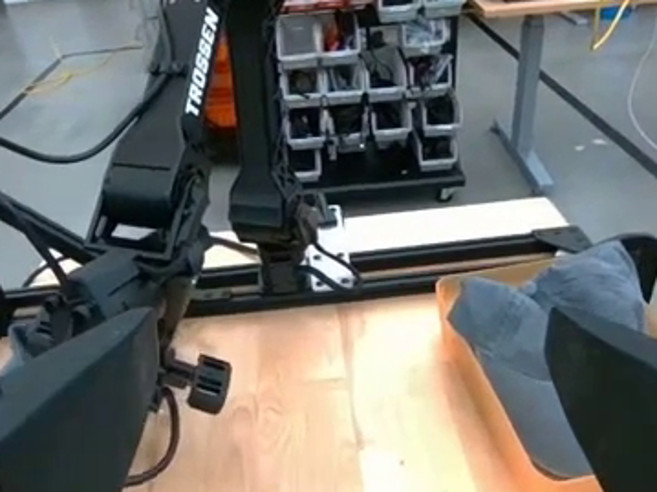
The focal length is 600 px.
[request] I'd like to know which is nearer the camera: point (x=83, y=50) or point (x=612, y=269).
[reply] point (x=612, y=269)
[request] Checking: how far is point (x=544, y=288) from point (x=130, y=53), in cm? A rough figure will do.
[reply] 479 cm
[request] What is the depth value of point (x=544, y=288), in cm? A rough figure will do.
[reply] 56 cm
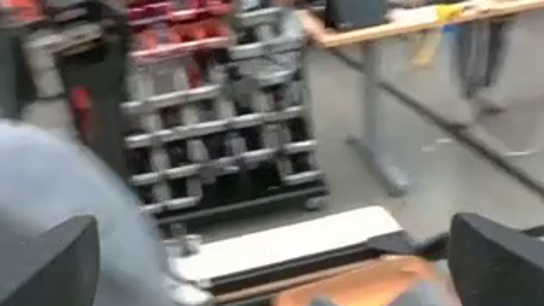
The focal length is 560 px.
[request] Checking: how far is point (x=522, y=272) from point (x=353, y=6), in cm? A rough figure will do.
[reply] 234 cm
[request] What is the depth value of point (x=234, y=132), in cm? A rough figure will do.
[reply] 241 cm
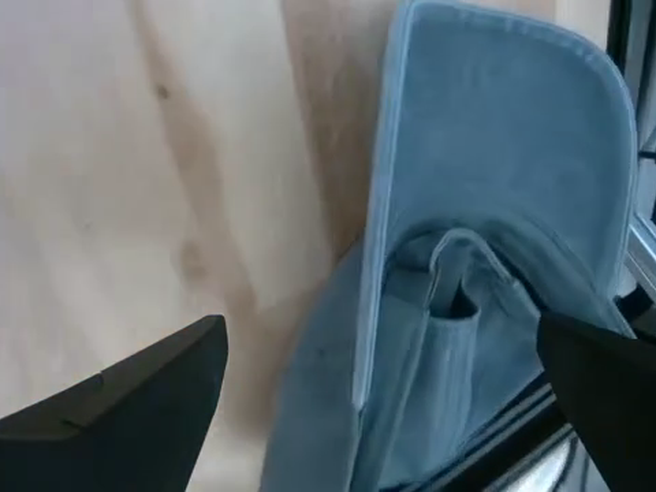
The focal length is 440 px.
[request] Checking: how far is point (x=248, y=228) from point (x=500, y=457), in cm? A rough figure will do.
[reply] 22 cm
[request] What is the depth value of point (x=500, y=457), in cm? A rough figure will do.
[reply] 27 cm
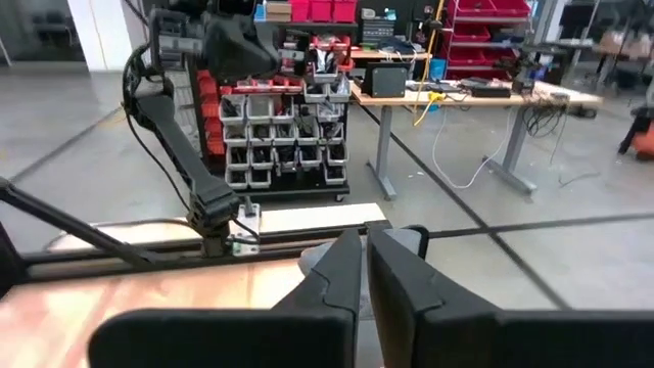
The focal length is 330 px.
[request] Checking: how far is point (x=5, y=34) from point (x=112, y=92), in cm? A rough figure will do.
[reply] 174 cm
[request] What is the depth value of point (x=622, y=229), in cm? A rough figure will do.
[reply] 230 cm
